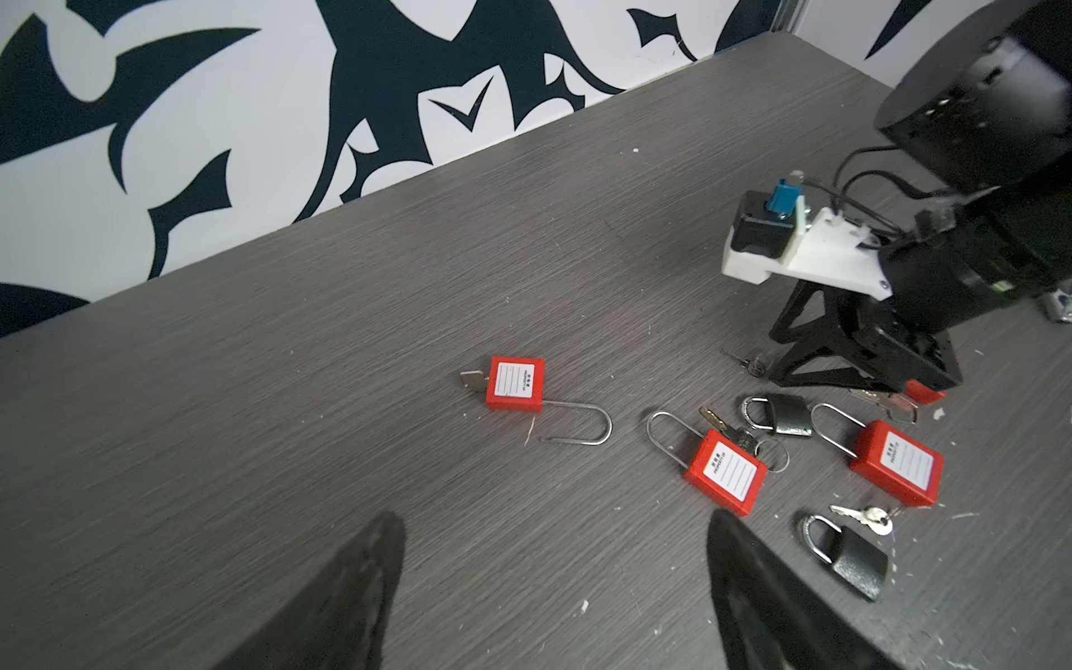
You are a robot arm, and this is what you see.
Operator: Moving sideways at a steady speed, the black padlock at <857, 559> would exit the picture quickest by heading which way, left or right?
Robot: right
Operator: The black padlock at <857, 559> would fall on which page of a book spread, right or left, if the image is printed as-is?
Robot: right
